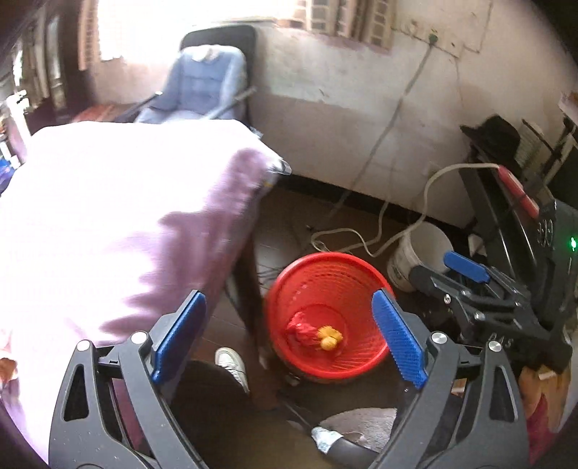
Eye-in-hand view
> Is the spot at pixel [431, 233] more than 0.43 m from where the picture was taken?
yes
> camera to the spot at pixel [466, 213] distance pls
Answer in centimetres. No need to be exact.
97 cm.
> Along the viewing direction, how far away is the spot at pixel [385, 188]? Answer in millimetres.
I'd estimate 1053 mm.
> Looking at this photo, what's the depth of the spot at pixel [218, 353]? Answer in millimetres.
The depth is 719 mm.
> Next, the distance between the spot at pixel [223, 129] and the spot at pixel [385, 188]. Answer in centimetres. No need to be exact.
I get 101 cm.
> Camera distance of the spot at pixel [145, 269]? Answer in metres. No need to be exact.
0.13 m or so.
